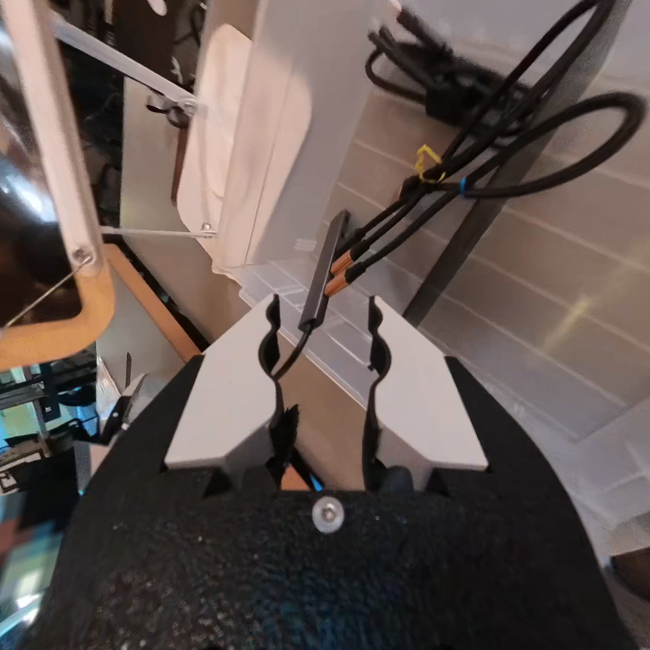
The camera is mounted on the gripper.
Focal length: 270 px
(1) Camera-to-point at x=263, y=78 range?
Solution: roughly 0.165 m
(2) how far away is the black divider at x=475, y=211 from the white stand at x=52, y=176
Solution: roughly 0.286 m
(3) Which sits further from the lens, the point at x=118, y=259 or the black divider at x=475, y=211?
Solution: the point at x=118, y=259
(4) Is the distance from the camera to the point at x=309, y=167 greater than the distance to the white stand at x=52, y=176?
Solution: yes
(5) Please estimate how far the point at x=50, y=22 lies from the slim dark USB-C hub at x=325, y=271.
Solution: roughly 0.239 m
